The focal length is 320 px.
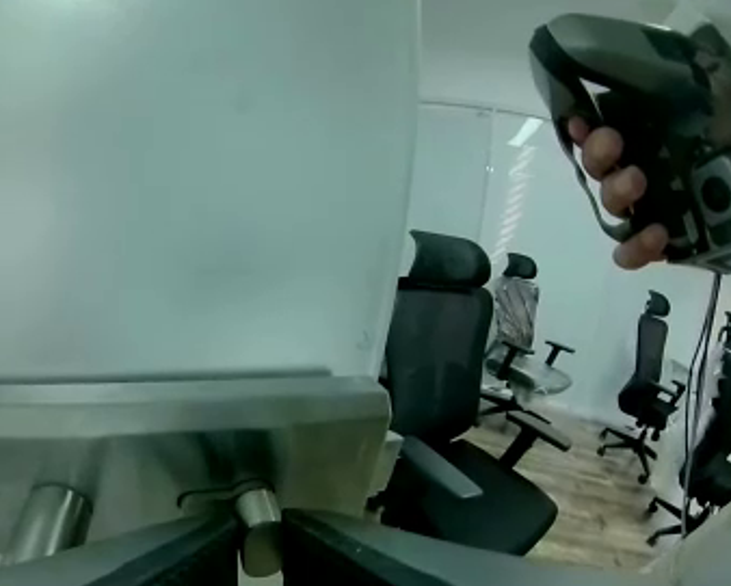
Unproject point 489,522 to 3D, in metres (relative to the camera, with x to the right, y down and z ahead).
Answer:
(0.389, 0.611, 0.803)

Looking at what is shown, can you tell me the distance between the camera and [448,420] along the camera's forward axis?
42.77 inches

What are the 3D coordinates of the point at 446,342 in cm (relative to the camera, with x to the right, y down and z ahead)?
(26.2, 15.3, 107.6)

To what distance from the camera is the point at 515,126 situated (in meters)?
2.799

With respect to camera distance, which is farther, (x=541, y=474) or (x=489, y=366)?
(x=489, y=366)

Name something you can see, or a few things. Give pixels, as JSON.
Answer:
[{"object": "door handle", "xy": [48, 524]}]

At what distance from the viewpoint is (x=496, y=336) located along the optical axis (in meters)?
2.364

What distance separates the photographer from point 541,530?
81.8 cm

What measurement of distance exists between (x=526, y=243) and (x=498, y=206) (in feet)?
1.218

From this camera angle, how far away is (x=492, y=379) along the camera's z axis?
91.49 inches

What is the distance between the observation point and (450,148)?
2823 mm

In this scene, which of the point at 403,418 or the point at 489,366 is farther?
the point at 489,366

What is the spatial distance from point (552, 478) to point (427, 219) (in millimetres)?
2069

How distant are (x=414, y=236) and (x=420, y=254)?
0.185ft

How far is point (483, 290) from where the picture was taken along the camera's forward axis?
1.195 meters

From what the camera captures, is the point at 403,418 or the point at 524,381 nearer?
the point at 403,418

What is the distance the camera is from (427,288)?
1.046 m

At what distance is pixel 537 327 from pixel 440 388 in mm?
2021
